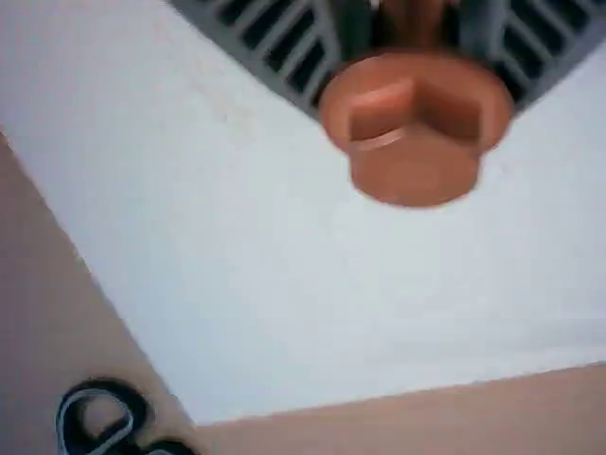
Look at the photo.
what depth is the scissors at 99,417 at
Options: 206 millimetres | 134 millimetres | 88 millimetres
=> 206 millimetres
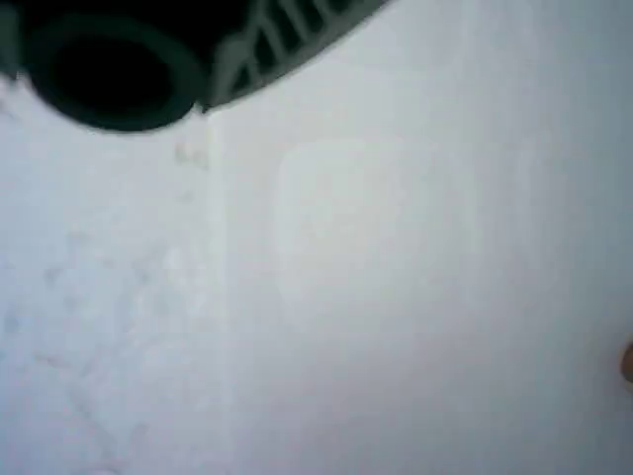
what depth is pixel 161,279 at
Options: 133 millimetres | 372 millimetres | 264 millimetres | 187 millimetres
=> 264 millimetres
